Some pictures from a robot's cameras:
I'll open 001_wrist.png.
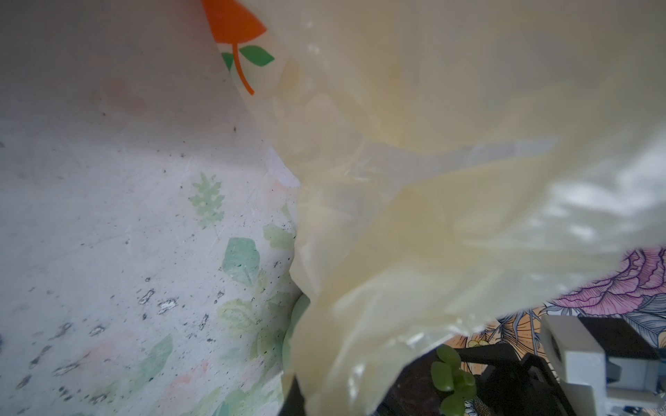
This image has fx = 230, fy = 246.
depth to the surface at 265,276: 22 centimetres
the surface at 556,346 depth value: 17 centimetres
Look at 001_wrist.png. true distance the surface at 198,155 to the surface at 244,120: 4 centimetres
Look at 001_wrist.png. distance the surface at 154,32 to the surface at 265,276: 18 centimetres
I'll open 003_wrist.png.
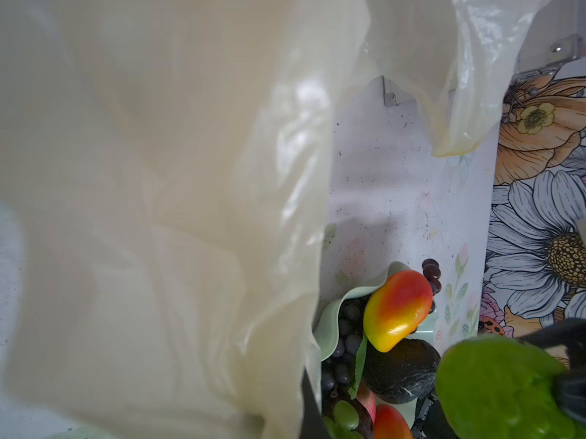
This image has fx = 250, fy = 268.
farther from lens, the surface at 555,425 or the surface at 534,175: The surface at 534,175
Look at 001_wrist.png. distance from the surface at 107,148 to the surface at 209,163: 5 centimetres
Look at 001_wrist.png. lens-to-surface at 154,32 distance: 11 centimetres
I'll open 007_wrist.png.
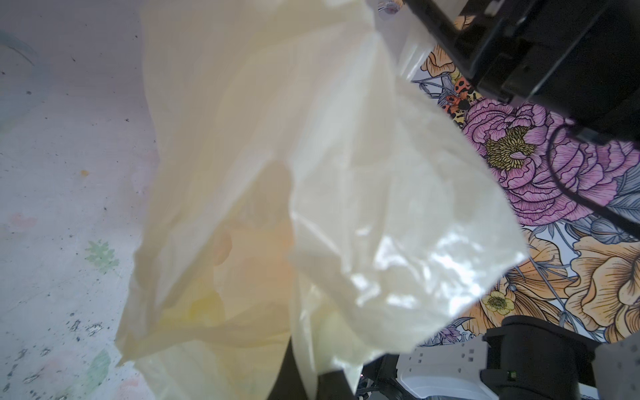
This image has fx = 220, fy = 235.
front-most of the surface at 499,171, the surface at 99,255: The surface at 99,255
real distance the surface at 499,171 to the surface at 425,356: 47 centimetres
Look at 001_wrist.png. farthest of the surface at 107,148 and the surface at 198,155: The surface at 198,155
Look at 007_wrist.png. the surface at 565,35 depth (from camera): 10 centimetres
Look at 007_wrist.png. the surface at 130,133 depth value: 27 centimetres
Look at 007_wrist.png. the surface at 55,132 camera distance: 23 centimetres
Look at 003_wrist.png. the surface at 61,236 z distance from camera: 15 centimetres
